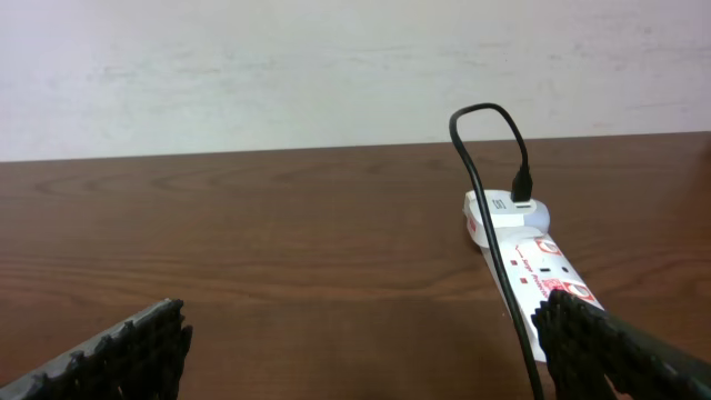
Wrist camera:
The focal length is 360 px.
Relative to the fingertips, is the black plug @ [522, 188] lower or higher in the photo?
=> higher
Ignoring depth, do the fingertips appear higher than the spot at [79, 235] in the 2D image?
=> no
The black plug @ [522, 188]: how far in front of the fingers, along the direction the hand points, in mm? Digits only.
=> 233
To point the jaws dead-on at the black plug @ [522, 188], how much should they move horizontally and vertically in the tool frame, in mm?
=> right 155; down 57
